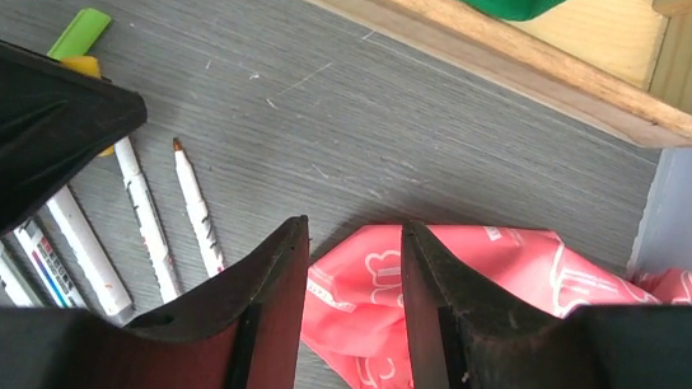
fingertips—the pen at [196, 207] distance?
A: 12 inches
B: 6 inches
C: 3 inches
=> B: 6 inches
